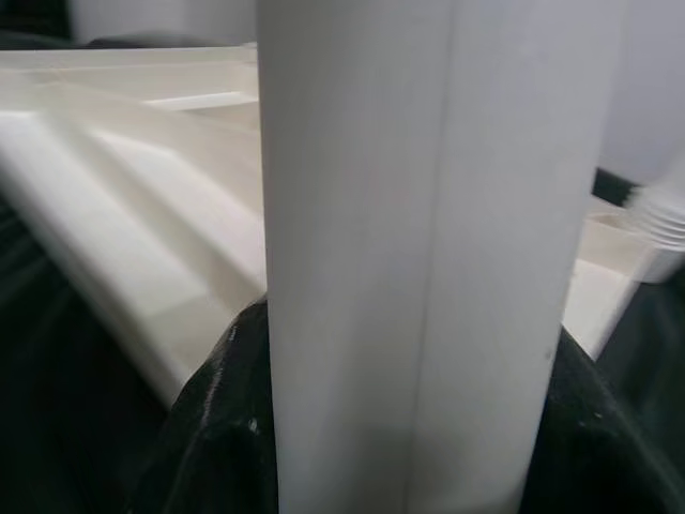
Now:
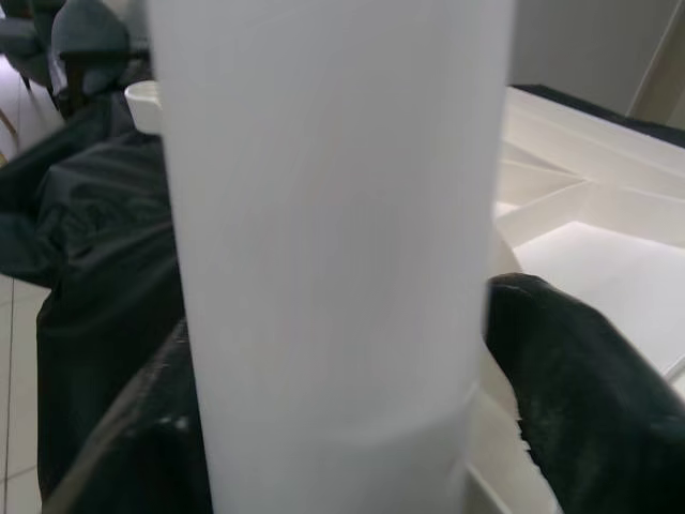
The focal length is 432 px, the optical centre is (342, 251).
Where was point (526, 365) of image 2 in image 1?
on the gripper
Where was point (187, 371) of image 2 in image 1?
on the gripper
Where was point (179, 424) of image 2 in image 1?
on the gripper
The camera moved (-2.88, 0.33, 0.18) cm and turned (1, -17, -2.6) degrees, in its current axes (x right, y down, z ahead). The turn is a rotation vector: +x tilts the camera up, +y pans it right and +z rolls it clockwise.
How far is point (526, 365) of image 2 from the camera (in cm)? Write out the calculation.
Match in image 1: it moves with the camera, so can't triangulate
Depth by eye ≈ 7.4 cm
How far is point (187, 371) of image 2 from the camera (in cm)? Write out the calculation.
Match in image 1: it moves with the camera, so can't triangulate
Depth by eye ≈ 6.3 cm
